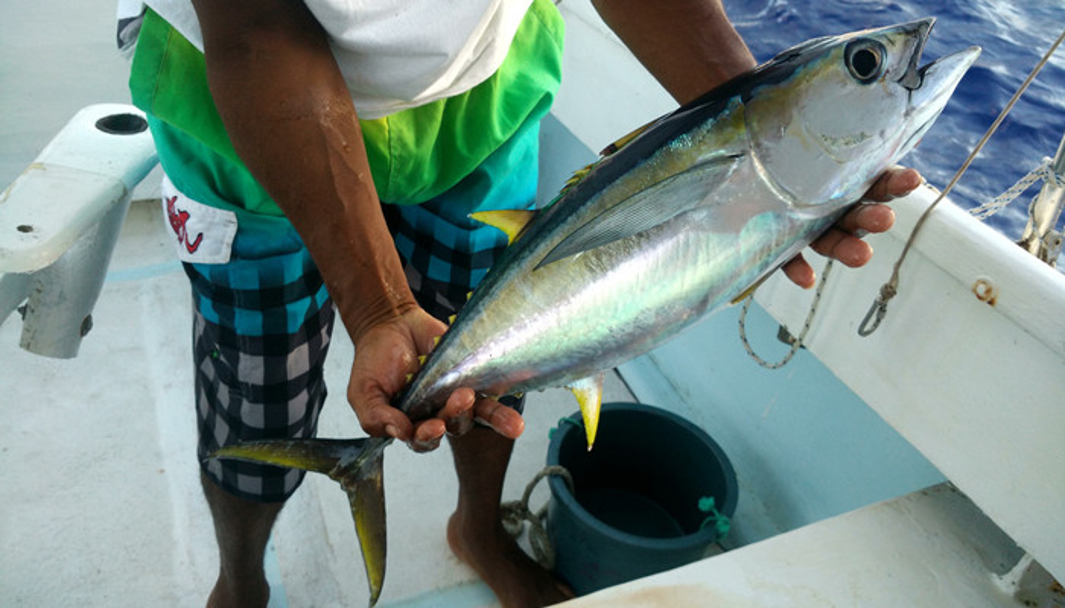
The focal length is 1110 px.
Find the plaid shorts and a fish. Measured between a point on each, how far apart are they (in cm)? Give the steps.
Plaid shorts: at (297, 315), depth: about 125.7 cm
Fish: at (661, 237), depth: about 95.2 cm
Offset across the image: about 38.4 cm
Depth offset = 125.7 - 95.2 = 30.5 cm
Total distance = sqrt(offset across the image^2 + depth offset^2) = sqrt(38.4^2 + 30.5^2) = 49.0 cm
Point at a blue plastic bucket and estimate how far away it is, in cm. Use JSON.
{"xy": [635, 496], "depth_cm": 169.8}
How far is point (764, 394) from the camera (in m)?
1.650
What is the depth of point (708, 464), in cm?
154.0
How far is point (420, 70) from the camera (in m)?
1.064
